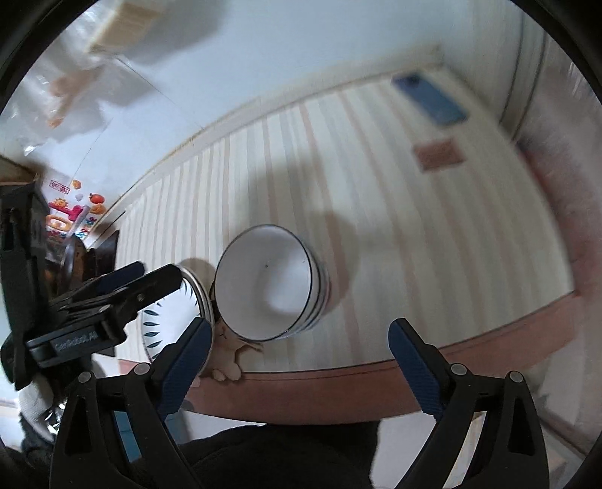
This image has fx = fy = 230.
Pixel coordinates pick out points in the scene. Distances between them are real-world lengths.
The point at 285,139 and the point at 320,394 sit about 15.8 in from each other.
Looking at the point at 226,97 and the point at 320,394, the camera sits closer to the point at 320,394.
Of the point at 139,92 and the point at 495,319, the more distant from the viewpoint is the point at 139,92.
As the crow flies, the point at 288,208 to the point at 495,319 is 12.5 in.
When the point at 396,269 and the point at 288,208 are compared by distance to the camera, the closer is the point at 396,269.
